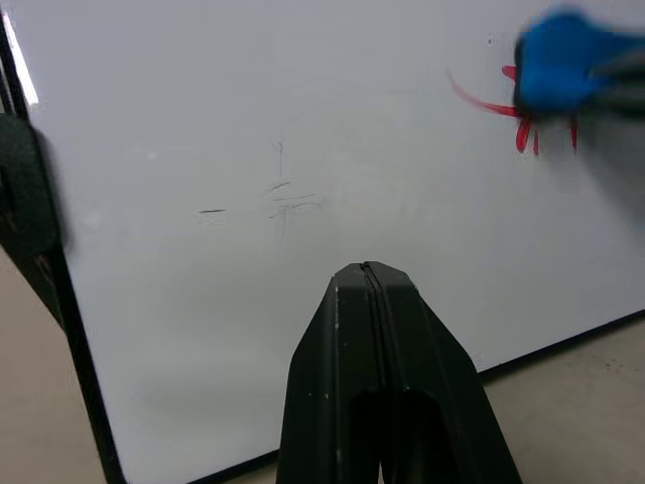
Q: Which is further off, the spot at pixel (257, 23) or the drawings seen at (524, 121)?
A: the drawings seen at (524, 121)
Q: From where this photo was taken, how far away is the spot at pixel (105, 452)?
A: 130 mm
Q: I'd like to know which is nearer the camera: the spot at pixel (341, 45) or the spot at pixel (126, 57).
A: the spot at pixel (126, 57)
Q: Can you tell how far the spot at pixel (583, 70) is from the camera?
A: 147 mm
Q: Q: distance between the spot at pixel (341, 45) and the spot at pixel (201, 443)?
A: 156 mm
